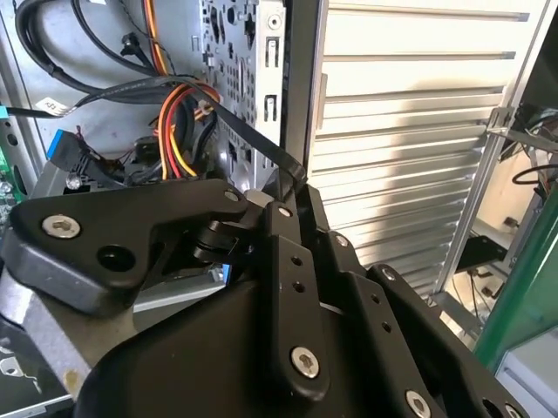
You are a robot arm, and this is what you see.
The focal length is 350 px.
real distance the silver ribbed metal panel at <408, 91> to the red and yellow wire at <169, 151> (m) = 0.313
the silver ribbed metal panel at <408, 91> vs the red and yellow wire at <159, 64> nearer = red and yellow wire
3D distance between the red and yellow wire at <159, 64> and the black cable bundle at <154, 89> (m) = 0.016
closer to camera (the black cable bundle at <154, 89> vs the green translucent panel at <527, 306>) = black cable bundle
